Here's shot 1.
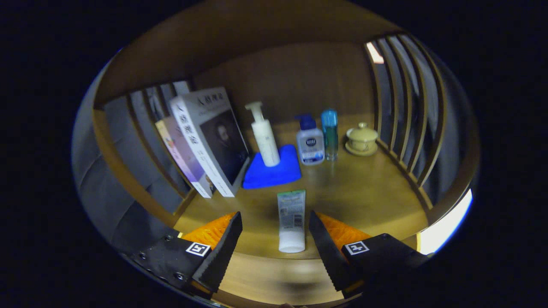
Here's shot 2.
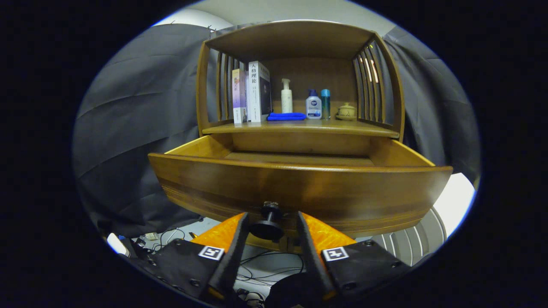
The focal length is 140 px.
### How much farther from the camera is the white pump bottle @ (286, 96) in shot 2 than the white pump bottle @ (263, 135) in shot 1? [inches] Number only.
7.4

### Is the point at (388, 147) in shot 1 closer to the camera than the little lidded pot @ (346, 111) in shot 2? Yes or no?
yes

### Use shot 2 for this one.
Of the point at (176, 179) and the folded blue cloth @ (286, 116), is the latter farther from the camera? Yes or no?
yes

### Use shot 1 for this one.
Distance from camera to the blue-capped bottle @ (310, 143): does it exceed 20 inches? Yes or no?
no

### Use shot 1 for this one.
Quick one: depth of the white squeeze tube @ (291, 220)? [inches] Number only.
7.9

